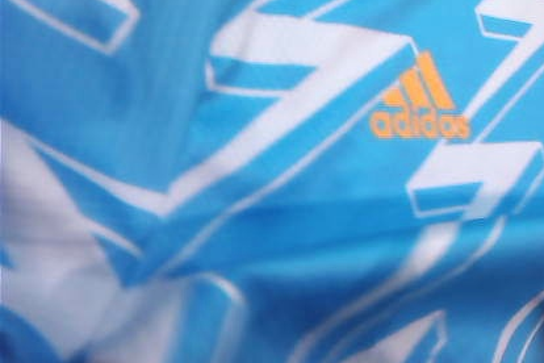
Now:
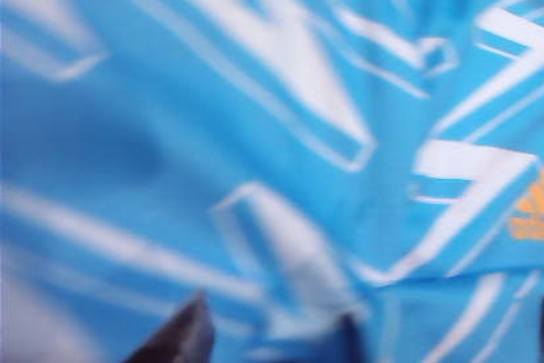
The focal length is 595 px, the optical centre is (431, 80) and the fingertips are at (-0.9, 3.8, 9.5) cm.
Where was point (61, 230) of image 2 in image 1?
out of view
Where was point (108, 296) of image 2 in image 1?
out of view
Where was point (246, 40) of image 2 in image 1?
out of view
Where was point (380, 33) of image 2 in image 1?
out of view
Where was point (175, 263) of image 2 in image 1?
out of view
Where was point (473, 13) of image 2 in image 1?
out of view
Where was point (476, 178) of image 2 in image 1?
[320, 64]
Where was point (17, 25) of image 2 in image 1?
out of view
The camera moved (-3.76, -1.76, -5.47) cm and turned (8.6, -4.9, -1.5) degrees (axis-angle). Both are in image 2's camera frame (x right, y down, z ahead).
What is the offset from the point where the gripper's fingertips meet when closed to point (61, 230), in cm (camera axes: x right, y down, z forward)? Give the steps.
In image 1: out of view, so can't triangulate
Depth by eye ~ 14.1 cm
Right of the camera = (x - centre x) * depth / focal length = (61 - 431) * 14.1 / 595 = -8.8 cm
Down from the camera = (y - centre y) * depth / focal length = (230 - 80) * 14.1 / 595 = 3.6 cm
From the fingertips = (right, down, depth) - fingertips = (-8.8, 3.6, 14.1) - (-0.9, 3.8, 9.5) = (-7.9, -0.2, 4.6) cm
Between the fingers? no
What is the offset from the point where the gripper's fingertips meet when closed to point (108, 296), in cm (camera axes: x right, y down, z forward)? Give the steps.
In image 1: out of view, so can't triangulate
Depth by eye ~ 14.4 cm
Right of the camera = (x - centre x) * depth / focal length = (108 - 431) * 14.4 / 595 = -7.8 cm
Down from the camera = (y - centre y) * depth / focal length = (296 - 80) * 14.4 / 595 = 5.2 cm
From the fingertips = (right, down, depth) - fingertips = (-7.8, 5.2, 14.4) - (-0.9, 3.8, 9.5) = (-6.9, 1.4, 4.9) cm
Between the fingers? no
